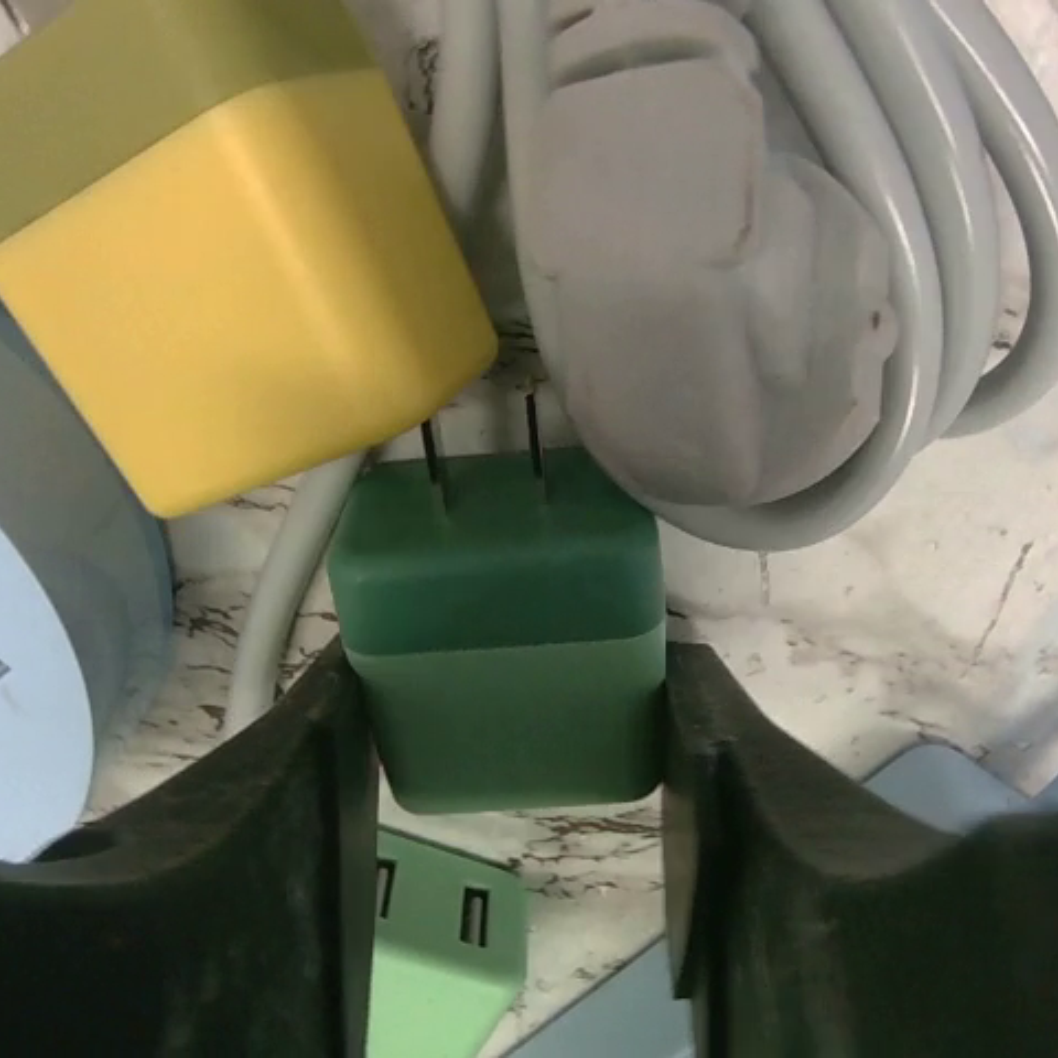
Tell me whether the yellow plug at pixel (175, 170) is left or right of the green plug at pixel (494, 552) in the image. Left.
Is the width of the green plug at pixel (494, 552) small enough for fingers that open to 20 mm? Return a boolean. False
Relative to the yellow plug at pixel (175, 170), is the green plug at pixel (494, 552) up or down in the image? Down.
